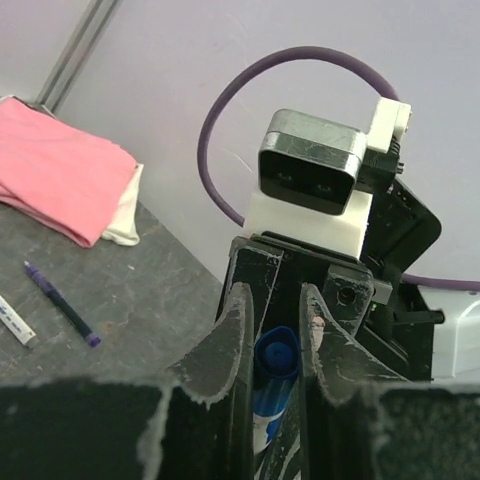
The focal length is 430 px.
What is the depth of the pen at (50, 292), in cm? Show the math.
Physical span ≈ 11.9 cm
Endpoints: (24, 262), (96, 344)
Span in the image = √((96 − 24)² + (344 − 262)²) = 109 px
Depth = focal length × physical span / span in the image = 430 × 11.9 / 109 = 46.9 cm
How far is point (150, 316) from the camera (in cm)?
53.4
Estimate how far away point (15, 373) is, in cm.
36.4
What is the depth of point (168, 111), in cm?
73.9
